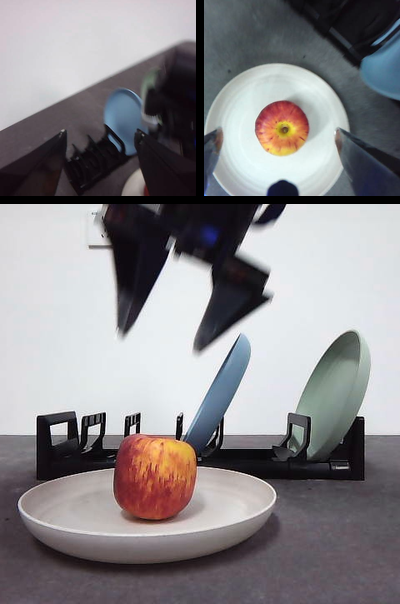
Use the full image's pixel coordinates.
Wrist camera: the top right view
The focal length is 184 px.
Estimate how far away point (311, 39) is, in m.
0.292
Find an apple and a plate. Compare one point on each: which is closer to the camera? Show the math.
Apple: at (281, 128), depth ≈ 21.4 cm
Plate: at (240, 104), depth ≈ 27.6 cm
Comparison: 21.4 < 27.6
Closer to the camera: apple
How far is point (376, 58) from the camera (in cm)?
24.3
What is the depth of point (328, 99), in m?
0.262
